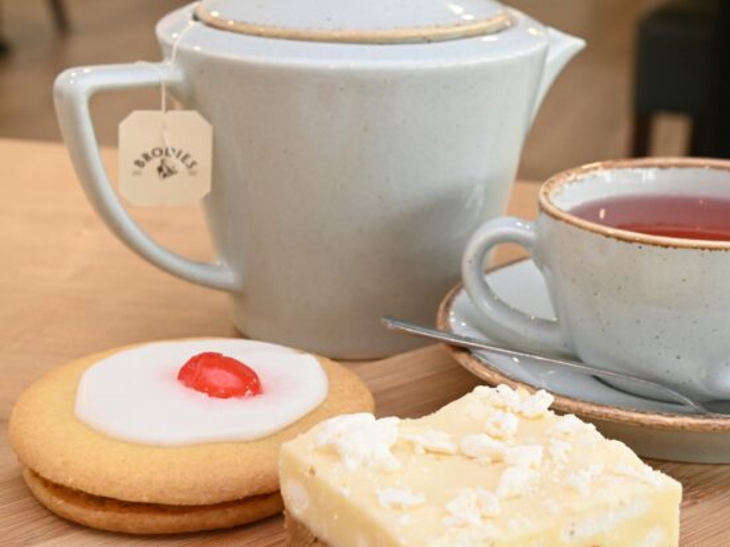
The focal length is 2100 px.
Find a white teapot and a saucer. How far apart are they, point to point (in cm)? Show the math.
White teapot: at (337, 131), depth ≈ 71.0 cm
Saucer: at (668, 431), depth ≈ 65.5 cm
Difference across the image ≈ 14.5 cm
Depth difference = 71.0 - 65.5 = 5.5 cm
Total distance = √(difference across the image² + depth difference²) = √(14.5² + 5.5²) = 15.5 cm
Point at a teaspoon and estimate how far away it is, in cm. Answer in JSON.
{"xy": [660, 388], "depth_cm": 67.2}
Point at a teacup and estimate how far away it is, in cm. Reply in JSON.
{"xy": [681, 274], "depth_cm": 65.1}
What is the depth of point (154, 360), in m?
0.67
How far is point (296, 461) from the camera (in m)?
0.59
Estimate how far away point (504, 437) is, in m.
0.60
